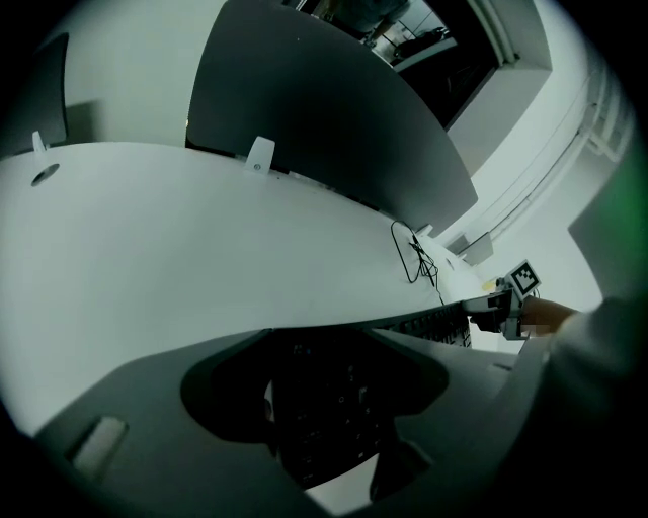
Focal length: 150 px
point 184,308 depth value = 4 inches.
farthest of point 187,290 and point 392,246 = Point 392,246.
nearer item, point 428,280 vs point 300,253 = Point 300,253.
point 308,162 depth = 10 inches.
sensor-to-point 213,141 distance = 7 inches.
real distance point 308,162 to point 187,290 = 11 inches.
